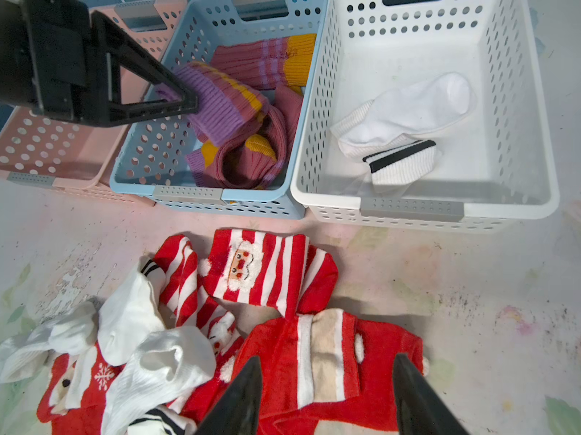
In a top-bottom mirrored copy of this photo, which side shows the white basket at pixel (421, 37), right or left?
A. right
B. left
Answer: A
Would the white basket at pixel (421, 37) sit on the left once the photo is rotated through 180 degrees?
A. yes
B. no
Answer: A
